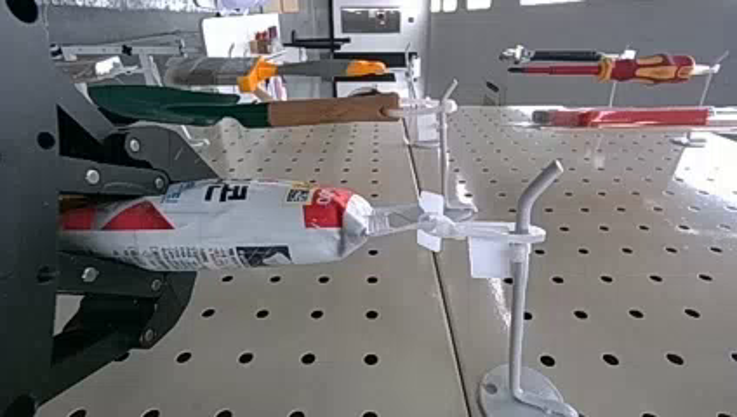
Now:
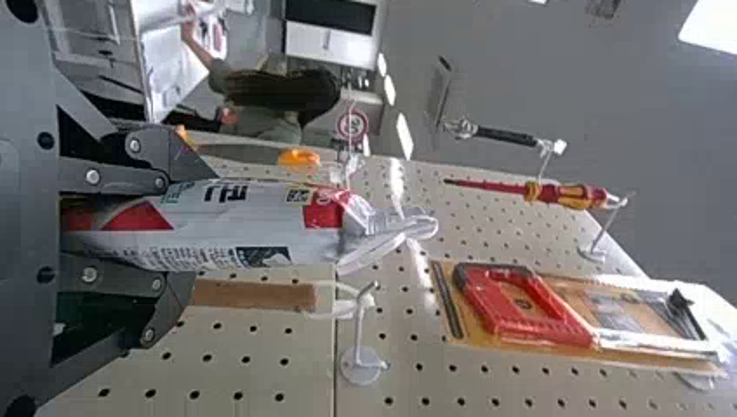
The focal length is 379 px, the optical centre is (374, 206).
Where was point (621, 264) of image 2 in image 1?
[730, 147]
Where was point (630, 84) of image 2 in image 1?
[702, 48]
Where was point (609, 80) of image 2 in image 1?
[675, 52]
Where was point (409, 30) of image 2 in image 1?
[452, 63]
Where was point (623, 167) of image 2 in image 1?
hidden
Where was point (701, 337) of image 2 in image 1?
out of view
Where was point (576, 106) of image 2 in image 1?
[642, 89]
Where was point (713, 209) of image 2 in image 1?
out of view
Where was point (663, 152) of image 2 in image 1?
out of view
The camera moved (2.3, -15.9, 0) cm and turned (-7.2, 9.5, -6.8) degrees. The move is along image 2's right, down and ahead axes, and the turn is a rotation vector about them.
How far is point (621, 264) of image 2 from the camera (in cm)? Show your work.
In image 1: (730, 147)
Lens distortion: small
With the camera's turn undone = (730, 147) rotated by (7.2, -9.5, 6.8) degrees = (639, 143)
Disparity in y = 143 - 264 = -121 px
Pixels from centre = 143 - 206 = -63 px
Depth = (focal length * move down - pixels from centre * move ahead) / disparity = (379 * (-15.9) - (-63) * 0) / (-121) = (-6026.1 - 0) / (-121) = -6026.1 / (-121) = 49.8 cm
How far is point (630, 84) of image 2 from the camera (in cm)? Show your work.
In image 1: (702, 48)
Lens distortion: small
With the camera's turn undone = (702, 48) rotated by (7.2, -9.5, 6.8) degrees = (635, 47)
Disparity in y = 47 - 84 = -37 px
Pixels from centre = 47 - 206 = -159 px
Depth = (focal length * move down - pixels from centre * move ahead) / disparity = (379 * (-15.9) - (-159) * 0) / (-37) = (-6026.1 - 0) / (-37) = -6026.1 / (-37) = 162.9 cm
